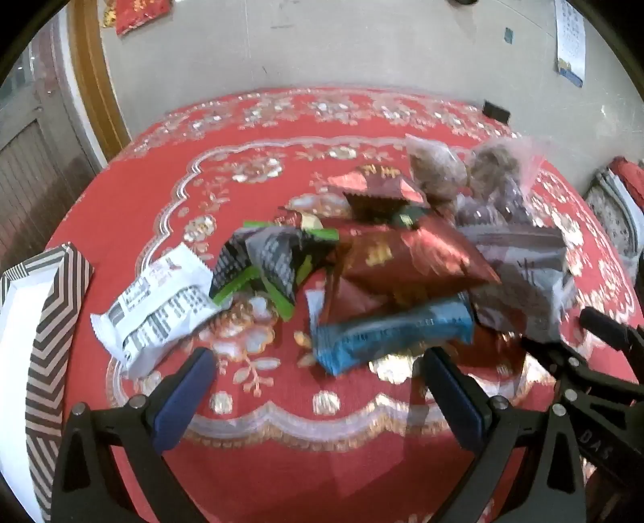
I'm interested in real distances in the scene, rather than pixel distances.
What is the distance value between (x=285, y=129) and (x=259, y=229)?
21.9 centimetres

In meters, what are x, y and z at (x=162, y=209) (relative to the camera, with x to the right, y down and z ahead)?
(-0.139, -0.060, 0.183)

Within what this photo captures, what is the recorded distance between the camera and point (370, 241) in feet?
0.29

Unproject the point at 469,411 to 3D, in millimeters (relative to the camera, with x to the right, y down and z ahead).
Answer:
(51, 45, 62)

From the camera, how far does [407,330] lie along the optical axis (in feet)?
0.32

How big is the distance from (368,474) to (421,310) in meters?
0.08

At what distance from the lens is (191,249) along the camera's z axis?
0.15m

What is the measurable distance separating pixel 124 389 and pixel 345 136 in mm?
305

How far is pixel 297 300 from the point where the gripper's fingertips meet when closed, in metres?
0.03

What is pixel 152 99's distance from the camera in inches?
15.41

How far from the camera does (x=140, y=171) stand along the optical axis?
0.24 meters

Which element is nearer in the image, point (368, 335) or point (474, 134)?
point (368, 335)

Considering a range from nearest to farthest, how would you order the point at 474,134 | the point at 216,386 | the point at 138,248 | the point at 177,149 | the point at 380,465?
the point at 380,465
the point at 216,386
the point at 138,248
the point at 177,149
the point at 474,134

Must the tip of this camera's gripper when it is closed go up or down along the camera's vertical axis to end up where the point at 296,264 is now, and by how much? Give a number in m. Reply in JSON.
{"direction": "up", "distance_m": 0.040}

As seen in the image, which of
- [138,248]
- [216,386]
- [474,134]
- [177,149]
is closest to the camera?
[216,386]

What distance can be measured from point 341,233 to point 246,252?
0.05 m

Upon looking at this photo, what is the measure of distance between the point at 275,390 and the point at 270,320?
0.04 m

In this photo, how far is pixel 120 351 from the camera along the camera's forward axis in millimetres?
92

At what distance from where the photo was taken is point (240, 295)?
0.439 feet

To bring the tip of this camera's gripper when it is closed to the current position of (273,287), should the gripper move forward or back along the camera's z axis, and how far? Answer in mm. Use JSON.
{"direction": "back", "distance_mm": 26}

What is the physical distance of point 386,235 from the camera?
8.7 centimetres

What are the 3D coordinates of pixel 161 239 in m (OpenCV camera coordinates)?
(-0.121, -0.029, 0.162)

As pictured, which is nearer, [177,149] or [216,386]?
[216,386]

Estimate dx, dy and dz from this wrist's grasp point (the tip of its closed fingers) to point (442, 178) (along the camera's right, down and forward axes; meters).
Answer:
(0.091, -0.107, 0.023)

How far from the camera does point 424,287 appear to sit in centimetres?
8.2

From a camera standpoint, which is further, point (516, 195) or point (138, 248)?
point (138, 248)
